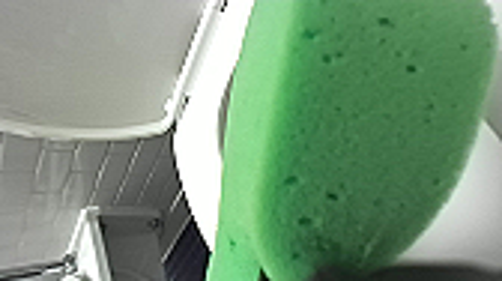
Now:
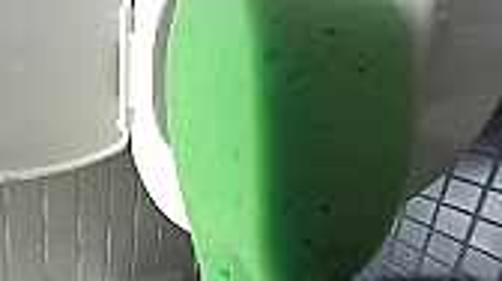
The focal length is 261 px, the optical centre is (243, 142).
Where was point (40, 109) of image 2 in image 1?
[86, 64]
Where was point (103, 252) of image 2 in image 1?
[92, 181]
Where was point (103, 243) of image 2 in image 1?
[95, 172]
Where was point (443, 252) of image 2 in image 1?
out of view
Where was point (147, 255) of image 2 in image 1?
[133, 191]
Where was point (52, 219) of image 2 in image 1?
[51, 140]
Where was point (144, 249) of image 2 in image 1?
[132, 186]
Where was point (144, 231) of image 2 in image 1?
[137, 171]
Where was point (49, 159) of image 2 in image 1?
[83, 123]
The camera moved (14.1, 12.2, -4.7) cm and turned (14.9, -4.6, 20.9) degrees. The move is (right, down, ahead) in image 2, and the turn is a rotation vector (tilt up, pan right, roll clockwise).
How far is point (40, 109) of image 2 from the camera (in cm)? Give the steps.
Same point in image 1: (86, 64)
Lens distortion: small
Without the rotation = (86, 64) rotated by (-14.9, 4.6, -20.9) degrees = (111, 188)
Disparity in y = 188 − 109 = 79 px
Pixels from centre = 188 − 142 = 46 px
Depth = (focal length × move down − pixels from centre × move ahead) / disparity = (261 × 12.2 − 46 × (-4.7)) / 79 = (3184.2 − (-216.2)) / 79 = 3400.4 / 79 = 43.0 cm
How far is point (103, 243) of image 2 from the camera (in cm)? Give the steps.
Same point in image 1: (95, 172)
Lens distortion: small
Without the rotation = (95, 172) rotated by (-14.9, 4.6, -20.9) degrees = (143, 292)
Disparity in y = 292 − 243 = 49 px
Pixels from centre = 292 − 142 = 150 px
Depth = (focal length × move down − pixels from centre × move ahead) / disparity = (261 × 12.2 − 150 × (-4.7)) / 49 = (3184.2 − (-705)) / 49 = 3889.2 / 49 = 79.4 cm
